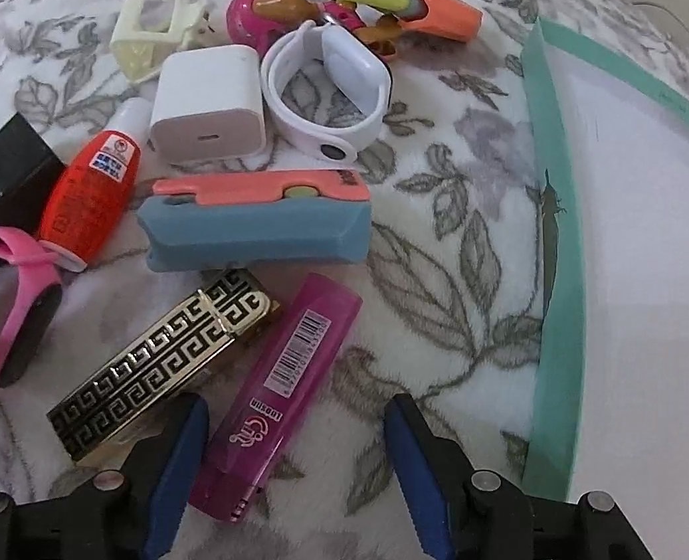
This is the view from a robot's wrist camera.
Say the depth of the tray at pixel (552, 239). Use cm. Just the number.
14

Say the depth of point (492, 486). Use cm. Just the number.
7

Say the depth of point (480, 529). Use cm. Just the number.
6

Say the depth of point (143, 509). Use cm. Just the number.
6

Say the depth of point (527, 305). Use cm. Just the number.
14

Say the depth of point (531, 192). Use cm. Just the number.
16

